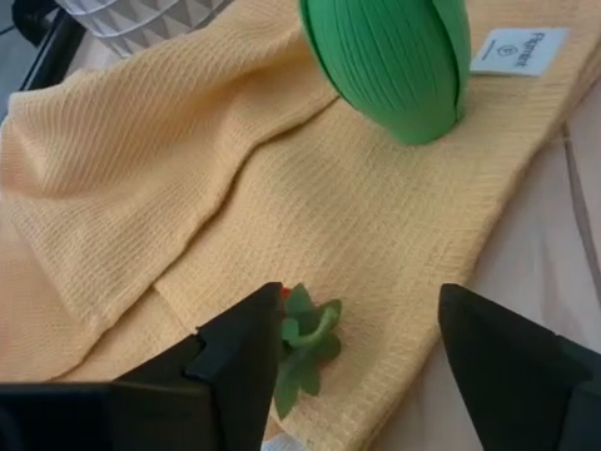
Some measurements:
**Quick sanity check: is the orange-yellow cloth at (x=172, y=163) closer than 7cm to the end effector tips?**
no

